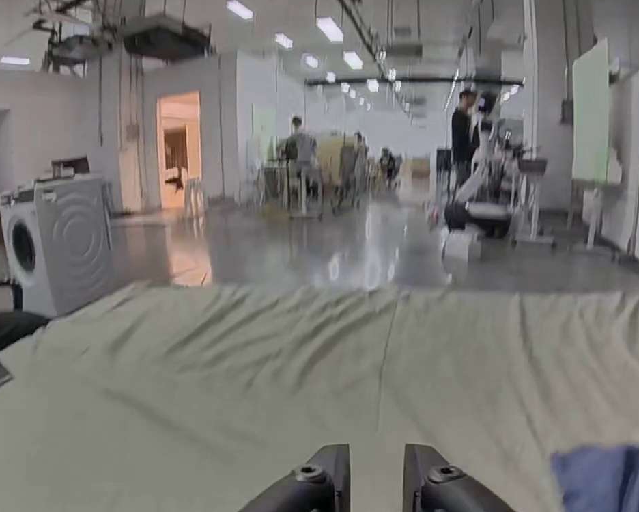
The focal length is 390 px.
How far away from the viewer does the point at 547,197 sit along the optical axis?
492.7cm

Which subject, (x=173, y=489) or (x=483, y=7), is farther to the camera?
(x=483, y=7)

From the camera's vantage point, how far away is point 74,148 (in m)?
6.511

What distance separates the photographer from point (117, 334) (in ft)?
2.688

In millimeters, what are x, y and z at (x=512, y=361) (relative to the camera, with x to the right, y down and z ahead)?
(337, 186, 609)

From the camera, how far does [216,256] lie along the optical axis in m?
3.809

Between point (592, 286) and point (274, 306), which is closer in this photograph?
point (274, 306)

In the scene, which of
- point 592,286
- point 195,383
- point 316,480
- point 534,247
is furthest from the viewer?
point 534,247

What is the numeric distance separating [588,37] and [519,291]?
16.756 feet

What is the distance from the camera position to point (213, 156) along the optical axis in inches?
282.65

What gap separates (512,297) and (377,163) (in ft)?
21.113

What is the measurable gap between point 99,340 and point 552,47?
6.455m

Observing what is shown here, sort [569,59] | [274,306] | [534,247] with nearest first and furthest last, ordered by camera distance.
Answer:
[274,306] < [534,247] < [569,59]

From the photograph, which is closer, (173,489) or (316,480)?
(316,480)

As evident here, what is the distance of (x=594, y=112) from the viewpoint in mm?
3157

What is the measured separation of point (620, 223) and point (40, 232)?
4.741 m

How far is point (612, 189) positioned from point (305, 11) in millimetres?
6388

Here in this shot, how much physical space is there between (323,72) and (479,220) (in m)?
5.262

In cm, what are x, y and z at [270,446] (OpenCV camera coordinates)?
(-6.8, 24.2, 45.9)

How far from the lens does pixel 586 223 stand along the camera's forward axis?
429.0cm

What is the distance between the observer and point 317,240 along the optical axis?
4153 millimetres

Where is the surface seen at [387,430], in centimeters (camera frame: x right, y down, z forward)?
(8.6, 23.2, 47.5)

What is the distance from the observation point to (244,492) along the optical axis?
0.382 m
